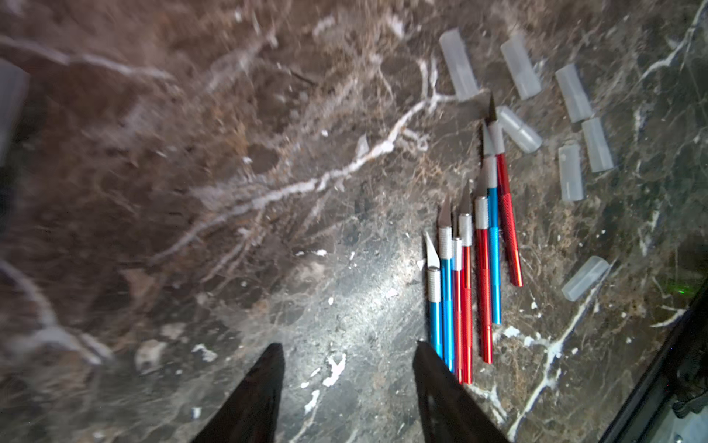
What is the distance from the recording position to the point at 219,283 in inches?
5.35

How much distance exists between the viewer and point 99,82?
0.371 feet

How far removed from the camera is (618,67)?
0.723 ft

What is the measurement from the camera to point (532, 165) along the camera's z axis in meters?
0.198

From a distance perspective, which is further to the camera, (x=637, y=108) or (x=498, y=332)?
(x=637, y=108)

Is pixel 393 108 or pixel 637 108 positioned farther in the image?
pixel 637 108

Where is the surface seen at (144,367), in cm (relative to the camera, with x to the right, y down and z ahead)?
(-10.9, 7.1, 12.8)

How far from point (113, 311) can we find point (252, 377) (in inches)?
3.96

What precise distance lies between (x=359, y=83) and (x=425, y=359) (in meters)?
0.141

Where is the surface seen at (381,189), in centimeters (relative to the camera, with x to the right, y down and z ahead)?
(1.7, -2.0, 16.1)

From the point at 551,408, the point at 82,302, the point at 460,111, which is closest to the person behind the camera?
the point at 82,302

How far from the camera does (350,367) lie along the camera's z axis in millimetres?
163

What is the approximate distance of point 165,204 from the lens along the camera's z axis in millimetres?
125

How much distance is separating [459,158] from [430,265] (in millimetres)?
74

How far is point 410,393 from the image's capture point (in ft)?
0.584

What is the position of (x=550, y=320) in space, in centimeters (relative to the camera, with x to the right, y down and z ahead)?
(16.4, 7.8, 21.5)

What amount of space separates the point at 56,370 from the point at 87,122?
113 millimetres

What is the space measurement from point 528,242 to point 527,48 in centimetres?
13.9

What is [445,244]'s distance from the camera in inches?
6.72

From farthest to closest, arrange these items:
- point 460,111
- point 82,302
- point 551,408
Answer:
point 551,408 > point 460,111 > point 82,302

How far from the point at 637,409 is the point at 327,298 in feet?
1.119

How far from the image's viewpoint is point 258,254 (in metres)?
0.141

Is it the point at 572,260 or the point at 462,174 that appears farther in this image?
the point at 572,260
